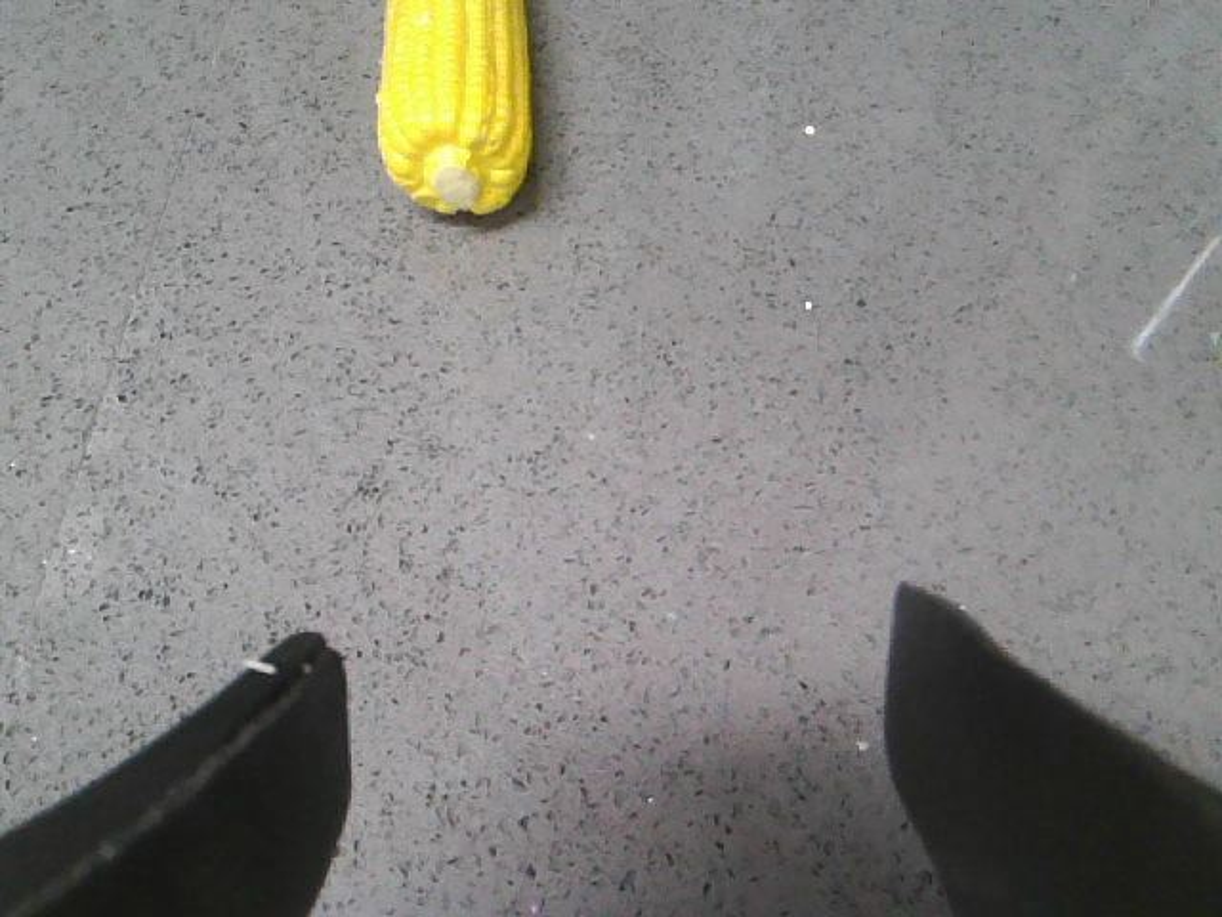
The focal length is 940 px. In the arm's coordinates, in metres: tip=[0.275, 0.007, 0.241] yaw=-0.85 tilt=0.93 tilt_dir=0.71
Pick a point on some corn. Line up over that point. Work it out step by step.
Corn: at (455, 56)
Going straight down, the gripper lands at: (630, 864)
Gap right in the image ≈ -0.049 m
Gap up in the image ≈ 0.229 m
Image right, in the arm's axes = (cos(yaw), sin(yaw)) = (cos(-0.85), sin(-0.85)) = (0.660, -0.751)
Image up, in the arm's axes = (-sin(yaw), cos(yaw)) = (0.751, 0.660)
Move = gap right × image right + gap up × image up = -0.049 × (0.660, -0.751) + 0.229 × (0.751, 0.660) = (0.140, 0.188) m
Target = tip + move = (0.275, 0.007) + (0.140, 0.188) = (0.415, 0.195) m
Length of the move = √(0.140² + 0.188²) = 0.234 m
Lined up before moving (within 0.02 m)? 0.234 ≥ 0.02, so no
